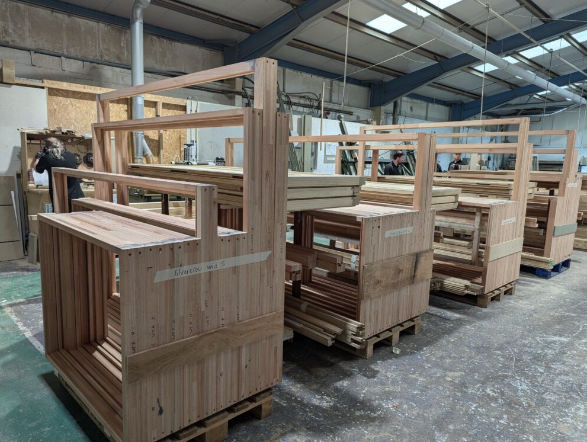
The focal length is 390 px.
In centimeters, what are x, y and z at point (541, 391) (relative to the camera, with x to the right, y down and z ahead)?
(206, 141, 323)

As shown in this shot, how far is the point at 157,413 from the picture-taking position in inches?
86.5

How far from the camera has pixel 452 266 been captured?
19.9 feet

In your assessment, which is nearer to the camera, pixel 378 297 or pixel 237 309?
pixel 237 309

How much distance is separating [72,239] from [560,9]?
1259 cm

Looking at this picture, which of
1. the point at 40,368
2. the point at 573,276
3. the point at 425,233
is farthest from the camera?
the point at 573,276

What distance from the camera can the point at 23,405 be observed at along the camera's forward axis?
9.15 feet

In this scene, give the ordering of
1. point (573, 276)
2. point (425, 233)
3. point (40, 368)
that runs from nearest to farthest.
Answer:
1. point (40, 368)
2. point (425, 233)
3. point (573, 276)

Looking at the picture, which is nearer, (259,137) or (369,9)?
(259,137)

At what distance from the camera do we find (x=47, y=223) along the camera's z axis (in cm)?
278

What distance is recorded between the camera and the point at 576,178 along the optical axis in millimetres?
7298

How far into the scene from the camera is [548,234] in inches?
257

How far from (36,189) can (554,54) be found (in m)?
15.9

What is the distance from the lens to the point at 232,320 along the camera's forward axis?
8.09ft

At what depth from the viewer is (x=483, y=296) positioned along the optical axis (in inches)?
204

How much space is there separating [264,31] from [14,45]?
5260 mm

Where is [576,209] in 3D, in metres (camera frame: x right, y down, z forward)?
(5.16, -0.21, 7.11)

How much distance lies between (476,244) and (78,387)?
4940 mm

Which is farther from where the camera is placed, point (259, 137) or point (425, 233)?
point (425, 233)

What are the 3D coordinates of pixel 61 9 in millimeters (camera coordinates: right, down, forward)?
(-4596, -4201, 7700)

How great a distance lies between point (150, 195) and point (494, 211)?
20.3 ft

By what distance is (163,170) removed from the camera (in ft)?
12.3

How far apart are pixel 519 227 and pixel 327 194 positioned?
154 inches
